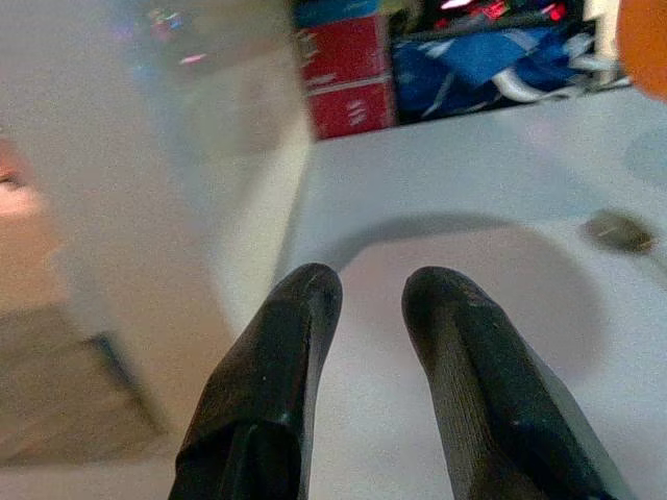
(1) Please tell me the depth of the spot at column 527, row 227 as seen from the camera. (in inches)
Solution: 15.9 inches.
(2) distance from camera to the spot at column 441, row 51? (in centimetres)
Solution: 85.3 centimetres.
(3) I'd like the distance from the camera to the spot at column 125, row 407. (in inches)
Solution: 14.8 inches.
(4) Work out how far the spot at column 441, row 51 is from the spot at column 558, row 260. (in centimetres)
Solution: 65.1 centimetres.
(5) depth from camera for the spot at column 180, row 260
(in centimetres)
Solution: 28.6 centimetres.
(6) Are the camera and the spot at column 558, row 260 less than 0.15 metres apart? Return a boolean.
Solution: False
